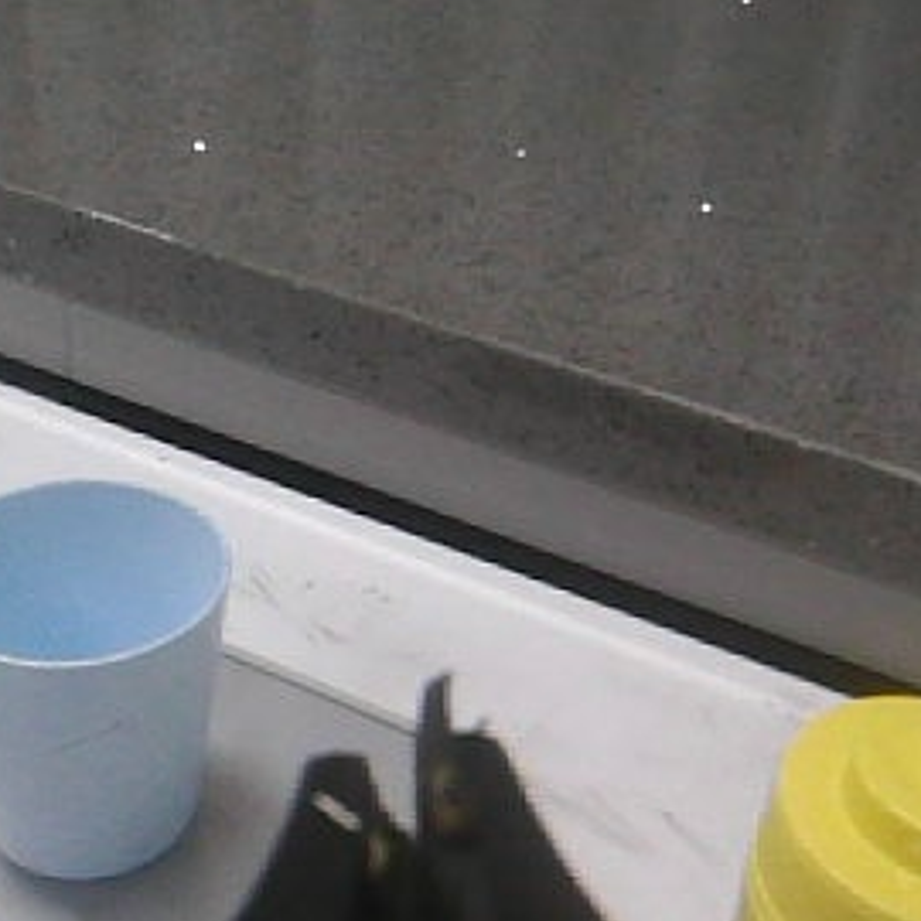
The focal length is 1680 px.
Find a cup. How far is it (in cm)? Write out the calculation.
Location: (73, 595)
Endpoints: (76, 482), (76, 878)
Size in pixels = 878 - 482 = 396 px
Actual size ~ 10.0 cm
Distance from the camera = focal length * actual size / size in pixels = 1680 * 10.0 / 396 = 42.4 cm
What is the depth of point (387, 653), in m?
0.577
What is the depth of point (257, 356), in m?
0.636
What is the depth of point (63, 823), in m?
0.412
